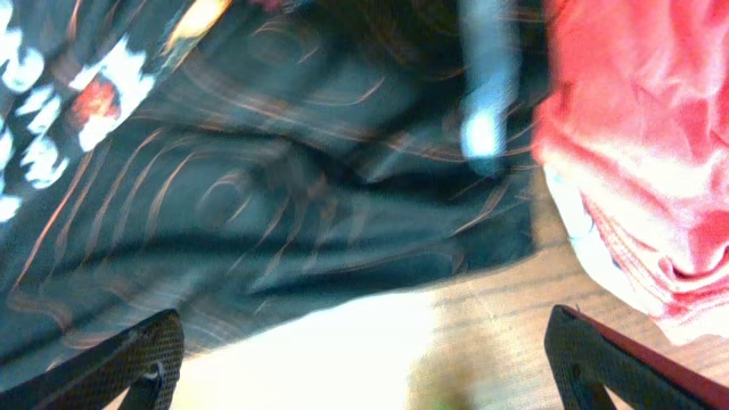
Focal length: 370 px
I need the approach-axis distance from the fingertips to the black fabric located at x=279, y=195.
10.6 cm.
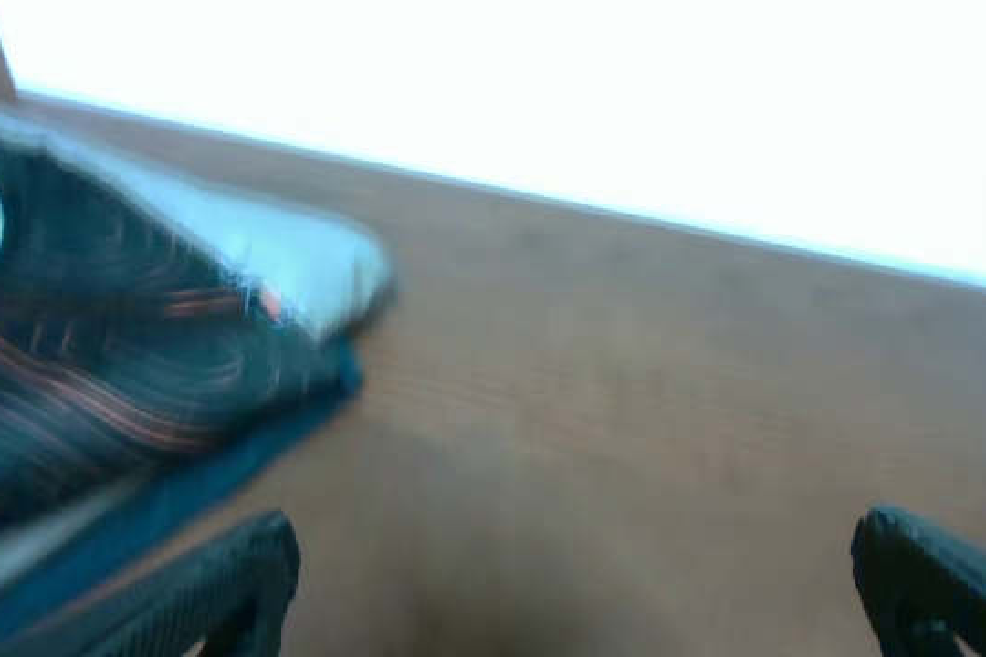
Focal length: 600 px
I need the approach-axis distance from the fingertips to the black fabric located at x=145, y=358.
14.2 cm.
